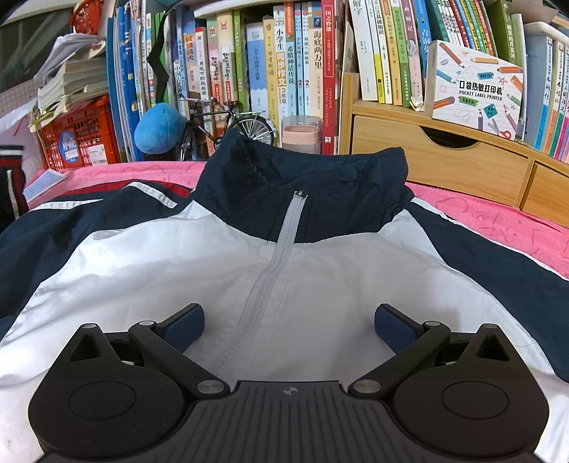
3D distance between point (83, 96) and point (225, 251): 36.0 cm
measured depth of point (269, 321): 13.2 cm
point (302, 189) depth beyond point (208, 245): 4.5 cm
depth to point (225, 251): 18.6 cm
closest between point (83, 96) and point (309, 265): point (309, 265)
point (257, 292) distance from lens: 14.9 cm
